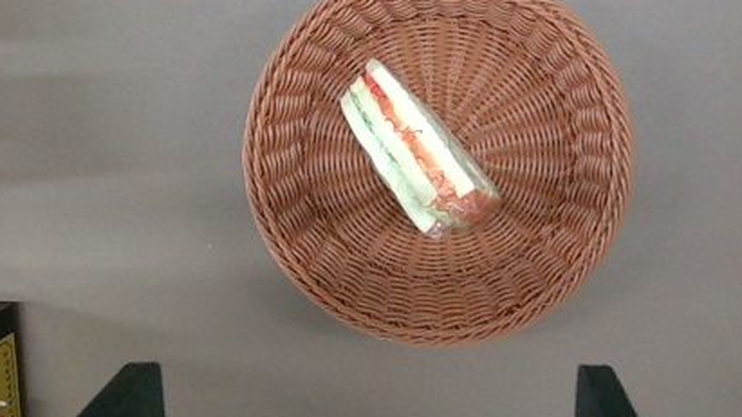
fingertips to the basket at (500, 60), forward component along the gripper's axis only (centimeters)? Number only.
40.7
what in-plane offset gets the end effector aligned with the basket in the wrist cam view
In centimeters, please. Number only. Positive means left and up.
[-7.3, 5.7]
